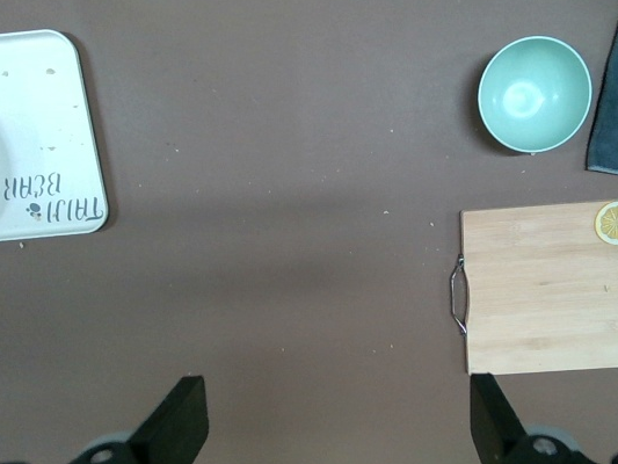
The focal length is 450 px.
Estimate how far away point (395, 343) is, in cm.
64.0
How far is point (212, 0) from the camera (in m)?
0.56
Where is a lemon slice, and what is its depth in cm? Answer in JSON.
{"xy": [617, 219], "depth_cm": 58.7}
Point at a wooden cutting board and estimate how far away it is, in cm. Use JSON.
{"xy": [553, 292], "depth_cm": 60.9}
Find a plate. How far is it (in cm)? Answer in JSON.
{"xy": [50, 194], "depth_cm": 60.9}
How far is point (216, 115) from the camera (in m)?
0.59
